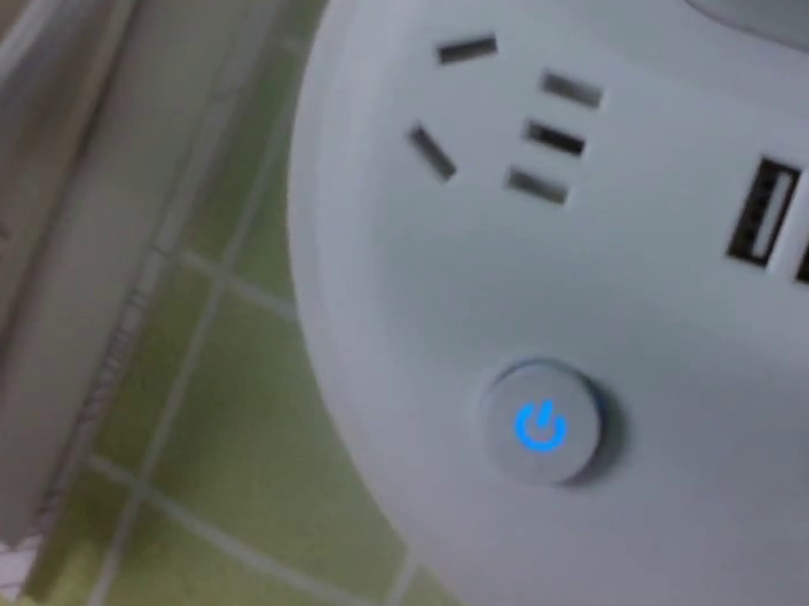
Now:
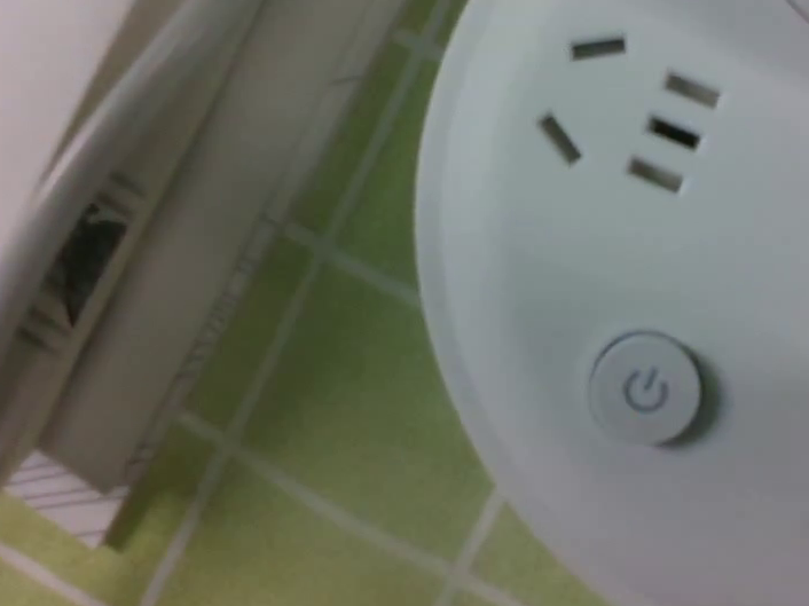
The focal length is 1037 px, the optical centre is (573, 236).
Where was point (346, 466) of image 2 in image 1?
[263, 506]
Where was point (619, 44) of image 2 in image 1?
[489, 44]
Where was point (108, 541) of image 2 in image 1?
[27, 592]
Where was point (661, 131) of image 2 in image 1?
[542, 137]
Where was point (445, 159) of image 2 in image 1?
[315, 181]
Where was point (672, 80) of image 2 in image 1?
[549, 81]
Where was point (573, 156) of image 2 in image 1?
[447, 171]
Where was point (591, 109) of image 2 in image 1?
[464, 118]
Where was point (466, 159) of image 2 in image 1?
[337, 180]
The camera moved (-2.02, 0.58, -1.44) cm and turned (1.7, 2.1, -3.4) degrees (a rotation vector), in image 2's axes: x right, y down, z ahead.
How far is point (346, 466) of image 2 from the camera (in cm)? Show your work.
Same point in image 1: (263, 506)
Lens distortion: small
Corrected for the turn = (263, 506) rotated by (-1.7, -2.1, 3.4) degrees = (202, 522)
Disparity in x = 202 - 346 = -144 px
Pixels from centre = 202 - 573 = -371 px
Depth = (focal length * move right - pixels from centre * move ahead) / disparity = (1037 * (-2.02) - (-371) * (-1.44)) / (-144) = (-2094.74 - 534.24) / (-144) = -2628.98 / (-144) = 18.3 cm
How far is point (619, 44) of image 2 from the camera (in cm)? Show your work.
Same point in image 1: (489, 44)
Lens distortion: small
Corrected for the turn = (489, 44) rotated by (-1.7, -2.1, 3.4) degrees = (462, 69)
Disparity in x = 462 - 619 = -157 px
Pixels from centre = 462 - 573 = -111 px
Depth = (focal length * move right - pixels from centre * move ahead) / disparity = (1037 * (-2.02) - (-111) * (-1.44)) / (-157) = (-2094.74 - 159.84) / (-157) = -2254.58 / (-157) = 14.4 cm
